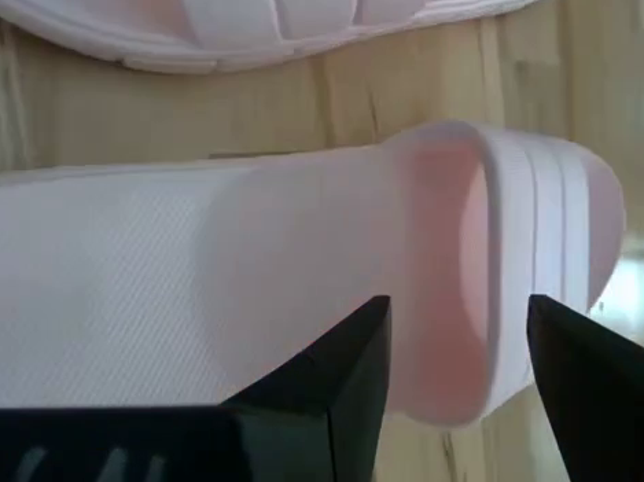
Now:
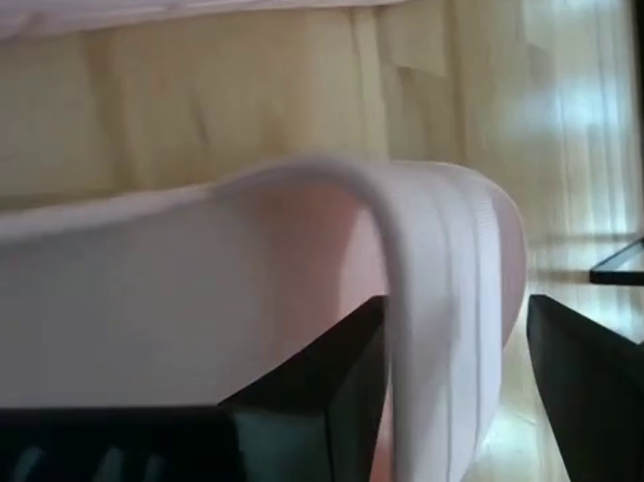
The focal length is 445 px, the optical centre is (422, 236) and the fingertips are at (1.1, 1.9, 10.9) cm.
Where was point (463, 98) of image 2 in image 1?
[575, 85]
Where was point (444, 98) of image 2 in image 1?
[557, 85]
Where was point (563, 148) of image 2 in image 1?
out of view
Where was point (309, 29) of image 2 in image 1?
[446, 37]
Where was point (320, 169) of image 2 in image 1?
[452, 130]
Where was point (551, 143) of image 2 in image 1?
out of view
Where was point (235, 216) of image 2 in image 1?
[390, 172]
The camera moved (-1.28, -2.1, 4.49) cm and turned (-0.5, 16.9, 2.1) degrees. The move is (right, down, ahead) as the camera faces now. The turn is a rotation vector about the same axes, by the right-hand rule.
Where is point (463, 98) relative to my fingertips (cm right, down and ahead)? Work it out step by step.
Same point in image 1: (575, 85)
Lens distortion: small
Corrected for the turn = (575, 85) rotated by (0.5, -16.9, -2.1) degrees = (433, 86)
Parallax in x = 433 - 463 = -30 px
Pixels from centre = 433 - 422 = 11 px
Depth = (focal length * move right - pixels from centre * move ahead) / parallax = (445 * (-1.28) - 11 * 4.49) / (-30) = (-569.6 - 49.39) / (-30) = -618.99 / (-30) = 20.6 cm
Right of the camera = (x - centre x) * depth / focal length = (463 - 422) * 20.6 / 445 = 1.9 cm
Down from the camera = (y - centre y) * depth / focal length = (98 - 236) * 20.6 / 445 = -6.4 cm
Offset = (right, down, depth) - fingertips = (1.9, -6.4, 20.6) - (1.1, 1.9, 10.9) = (0.8, -8.3, 9.7) cm
Between the fingers? no
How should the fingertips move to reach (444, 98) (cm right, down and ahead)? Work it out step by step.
Same point in image 1: (557, 85)
Lens distortion: small
Corrected for the turn = (557, 85) rotated by (0.5, -16.9, -2.1) degrees = (417, 85)
Parallax in x = 417 - 444 = -27 px
Pixels from centre = 417 - 422 = -5 px
Depth = (focal length * move right - pixels from centre * move ahead) / parallax = (445 * (-1.28) - (-5) * 4.49) / (-27) = (-569.6 - (-22.45)) / (-27) = -547.15 / (-27) = 20.3 cm
Right of the camera = (x - centre x) * depth / focal length = (444 - 422) * 20.3 / 445 = 1.0 cm
Down from the camera = (y - centre y) * depth / focal length = (98 - 236) * 20.3 / 445 = -6.3 cm
Offset = (right, down, depth) - fingertips = (1.0, -6.3, 20.3) - (1.1, 1.9, 10.9) = (-0.1, -8.2, 9.4) cm
Between the fingers? no
